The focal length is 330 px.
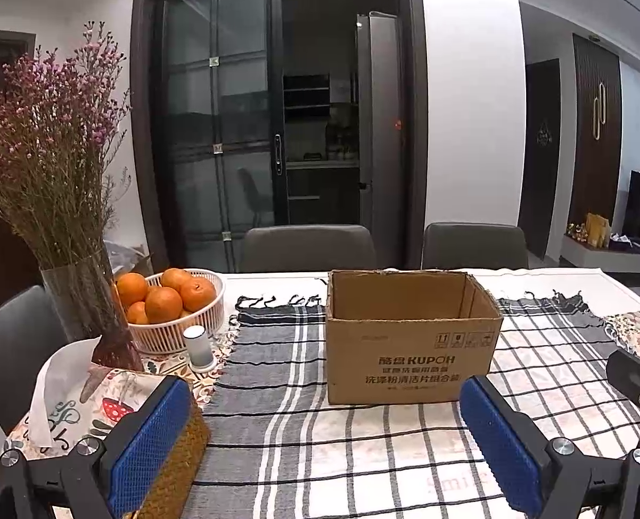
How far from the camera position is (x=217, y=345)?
0.584m

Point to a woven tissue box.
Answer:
(169, 460)

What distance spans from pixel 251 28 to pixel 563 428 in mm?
1965

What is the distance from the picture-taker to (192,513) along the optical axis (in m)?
0.268

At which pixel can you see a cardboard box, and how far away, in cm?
(408, 343), 38.5 cm

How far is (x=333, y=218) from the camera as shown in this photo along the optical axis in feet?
12.083

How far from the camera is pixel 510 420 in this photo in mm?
75

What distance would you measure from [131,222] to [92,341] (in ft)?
5.580

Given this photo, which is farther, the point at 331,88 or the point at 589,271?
the point at 331,88

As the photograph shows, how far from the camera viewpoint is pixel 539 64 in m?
2.419

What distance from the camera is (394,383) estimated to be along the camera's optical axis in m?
0.414

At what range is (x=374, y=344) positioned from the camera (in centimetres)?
38.9

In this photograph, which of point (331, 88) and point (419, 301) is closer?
point (419, 301)

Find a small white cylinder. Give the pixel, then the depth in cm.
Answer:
(198, 346), 50.0 cm

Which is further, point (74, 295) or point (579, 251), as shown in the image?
point (579, 251)

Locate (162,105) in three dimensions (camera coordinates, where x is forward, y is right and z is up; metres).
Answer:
(1.550, -0.886, 0.885)

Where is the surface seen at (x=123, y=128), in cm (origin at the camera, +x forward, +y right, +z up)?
(149.1, -109.6, 75.6)

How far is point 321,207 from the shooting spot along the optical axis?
3.653m

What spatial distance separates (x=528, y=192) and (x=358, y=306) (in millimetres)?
3519

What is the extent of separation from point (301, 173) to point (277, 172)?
1947 mm
